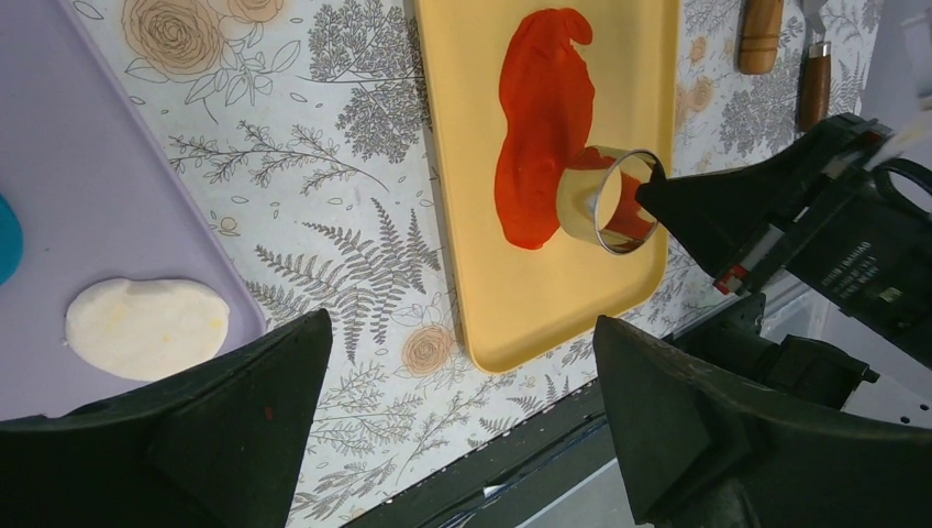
Query: Would cropping away the right half of the photo leave the dough at (146, 325) in it?
Result: Yes
Query: Which gripper side, right or left, should face the dough at (146, 325) for a sideways push, as the camera sees it?
Result: Left
